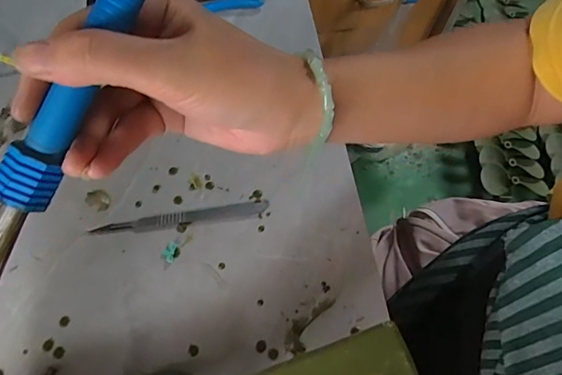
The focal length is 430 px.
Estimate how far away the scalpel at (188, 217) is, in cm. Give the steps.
Edge pixels: (88, 232), (268, 206)
Physical size ≈ 14.9 cm
Size in pixels = √((268 - 88)² + (232 - 206)²) = 182 px
Depth = focal length × physical size / size in pixels = 430 × 14.9 / 182 = 35.2 cm
